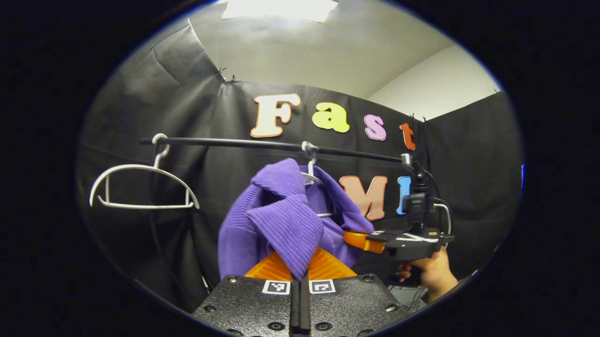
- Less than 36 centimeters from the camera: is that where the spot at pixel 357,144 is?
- No
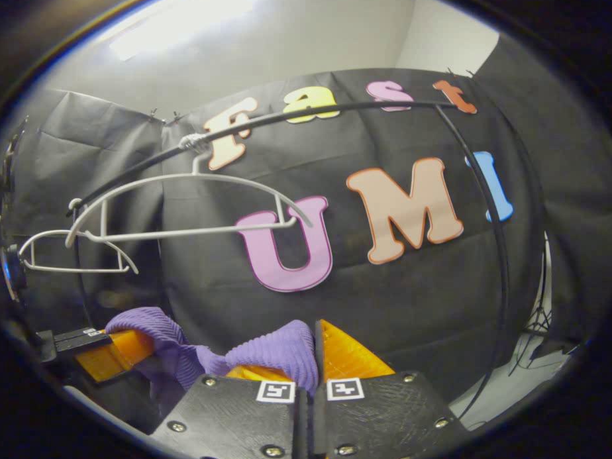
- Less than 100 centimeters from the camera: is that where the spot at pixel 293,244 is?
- Yes
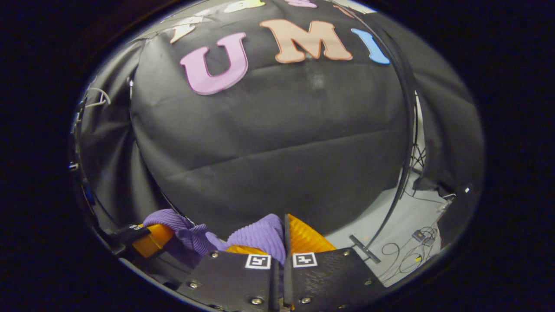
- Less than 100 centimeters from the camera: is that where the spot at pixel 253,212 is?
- Yes
